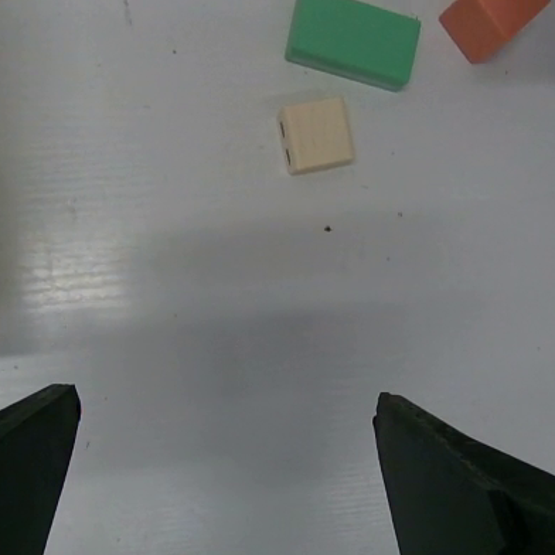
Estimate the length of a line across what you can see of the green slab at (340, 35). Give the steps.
Actual span ≈ 6.0 cm
Edge pixels: (292, 22), (413, 57)
Apparent span = sqrt((413 - 292)^2 + (57 - 22)^2) = 126 px
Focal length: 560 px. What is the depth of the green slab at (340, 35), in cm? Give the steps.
Distance = focal length * actual span / apparent span = 560 * 6.0 / 126 = 26.7 cm
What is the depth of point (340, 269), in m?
0.278
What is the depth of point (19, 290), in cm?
25.3
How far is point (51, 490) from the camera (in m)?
0.134
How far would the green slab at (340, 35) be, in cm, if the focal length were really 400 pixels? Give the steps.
Distance = focal length * actual span / apparent span = 400 * 6.0 / 126 = 19.0 cm
